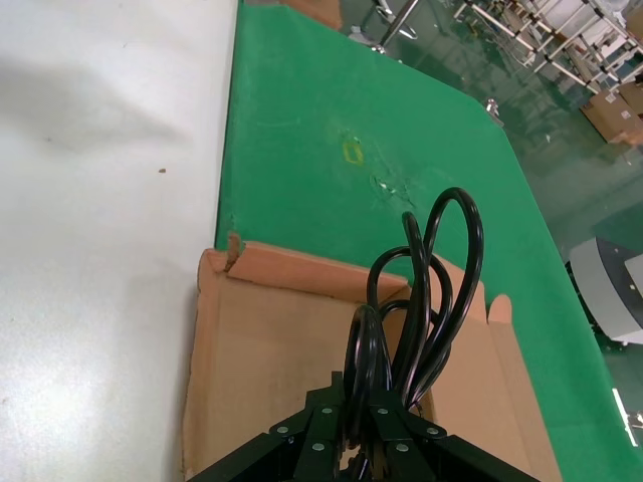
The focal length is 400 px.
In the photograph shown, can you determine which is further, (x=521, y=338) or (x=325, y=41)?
(x=325, y=41)

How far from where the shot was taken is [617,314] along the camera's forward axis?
184.6 cm

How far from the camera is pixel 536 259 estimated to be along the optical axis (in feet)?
2.12

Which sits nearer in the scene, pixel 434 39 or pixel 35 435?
pixel 35 435

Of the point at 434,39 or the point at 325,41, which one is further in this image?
the point at 434,39

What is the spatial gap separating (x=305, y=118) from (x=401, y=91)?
0.842 feet

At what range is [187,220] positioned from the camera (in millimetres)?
374

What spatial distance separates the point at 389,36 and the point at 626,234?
244.7cm

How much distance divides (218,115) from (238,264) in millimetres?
218

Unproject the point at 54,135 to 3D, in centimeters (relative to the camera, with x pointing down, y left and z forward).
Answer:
(-9.8, 24.4, 35.3)

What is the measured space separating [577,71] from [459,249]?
16.956ft

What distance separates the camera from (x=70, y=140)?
35.8cm

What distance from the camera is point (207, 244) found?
371 millimetres

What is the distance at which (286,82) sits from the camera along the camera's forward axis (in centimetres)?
55.0

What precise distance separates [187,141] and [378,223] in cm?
24.4

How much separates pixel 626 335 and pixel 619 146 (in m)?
3.27

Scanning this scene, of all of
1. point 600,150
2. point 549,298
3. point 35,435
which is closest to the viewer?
point 35,435

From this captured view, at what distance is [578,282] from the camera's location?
6.558 feet

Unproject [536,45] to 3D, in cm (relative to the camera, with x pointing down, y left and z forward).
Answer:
(-208.0, -223.2, 409.2)

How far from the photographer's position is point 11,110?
346 mm

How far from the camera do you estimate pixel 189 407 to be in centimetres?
25.1

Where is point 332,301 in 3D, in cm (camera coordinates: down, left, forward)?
(5.9, -0.8, 40.0)

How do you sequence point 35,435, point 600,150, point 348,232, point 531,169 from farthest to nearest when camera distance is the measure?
1. point 600,150
2. point 531,169
3. point 348,232
4. point 35,435
